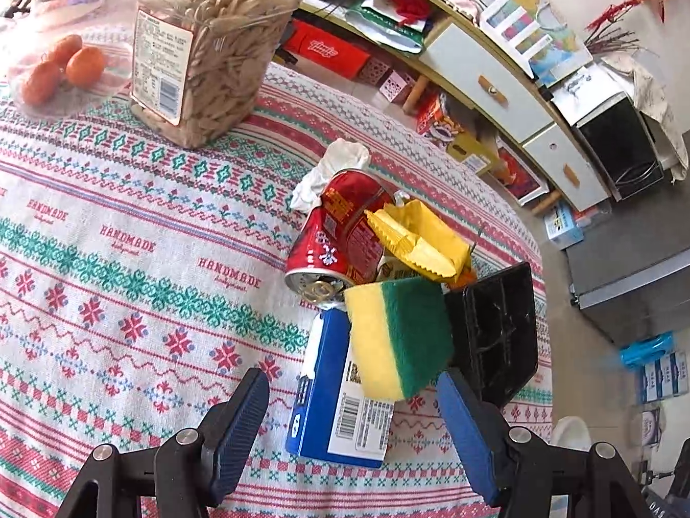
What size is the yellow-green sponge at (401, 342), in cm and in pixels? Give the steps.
Actual span ≈ 6.2 cm
Edge pixels: (392, 280), (410, 396)
Span in the image = √((410 - 392)² + (396 - 280)²) = 117 px
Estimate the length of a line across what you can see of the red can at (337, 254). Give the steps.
Actual span ≈ 9.6 cm
Edge pixels: (311, 303), (377, 181)
Span in the image = √((377 - 311)² + (303 - 181)²) = 139 px
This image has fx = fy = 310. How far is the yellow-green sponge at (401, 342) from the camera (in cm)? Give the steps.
Distance from the camera = focal length · actual span / span in the image = 310 · 6.2 / 117 = 16.4 cm
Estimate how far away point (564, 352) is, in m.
1.135
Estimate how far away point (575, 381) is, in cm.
114.4
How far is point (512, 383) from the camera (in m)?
0.264
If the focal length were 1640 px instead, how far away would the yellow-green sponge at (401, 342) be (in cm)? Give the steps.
Distance from the camera = focal length · actual span / span in the image = 1640 · 6.2 / 117 = 86.9 cm
